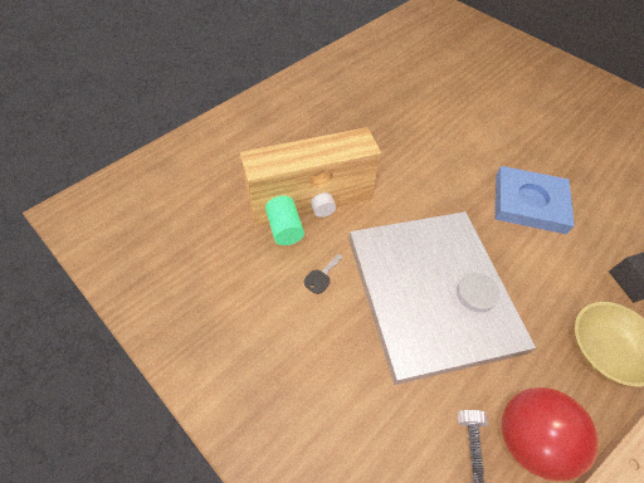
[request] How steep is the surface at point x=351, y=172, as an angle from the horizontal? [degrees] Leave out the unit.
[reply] 90
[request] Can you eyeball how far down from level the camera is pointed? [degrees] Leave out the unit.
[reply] 57
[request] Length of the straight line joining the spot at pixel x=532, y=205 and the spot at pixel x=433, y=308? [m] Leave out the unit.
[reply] 0.195
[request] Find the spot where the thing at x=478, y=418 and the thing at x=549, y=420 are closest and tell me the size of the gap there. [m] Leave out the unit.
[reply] 0.010
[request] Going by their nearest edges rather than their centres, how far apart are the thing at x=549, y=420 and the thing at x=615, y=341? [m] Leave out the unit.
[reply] 0.053
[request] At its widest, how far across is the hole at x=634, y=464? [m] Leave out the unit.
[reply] 0.008
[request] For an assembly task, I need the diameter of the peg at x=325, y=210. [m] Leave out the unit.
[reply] 0.025
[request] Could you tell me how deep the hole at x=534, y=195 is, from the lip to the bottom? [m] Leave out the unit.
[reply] 0.009
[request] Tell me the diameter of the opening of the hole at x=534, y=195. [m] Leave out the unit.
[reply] 0.036
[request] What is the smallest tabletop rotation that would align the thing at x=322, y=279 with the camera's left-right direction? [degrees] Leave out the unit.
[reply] 51
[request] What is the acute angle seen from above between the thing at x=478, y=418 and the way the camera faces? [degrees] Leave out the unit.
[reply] 2
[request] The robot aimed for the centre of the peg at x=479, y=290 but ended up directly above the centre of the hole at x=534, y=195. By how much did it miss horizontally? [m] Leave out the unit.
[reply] 0.159
